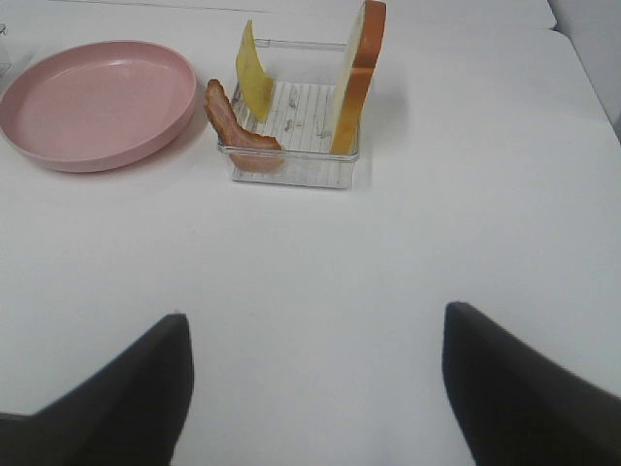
Prompt: Right or left: which way to slide the gripper toward the bread slice @ column 367, row 31?
Response: Right.

Prompt: How far is the bread slice @ column 367, row 31 from where the picture was taken? Report lengths in cm.
Response: 41.2 cm.

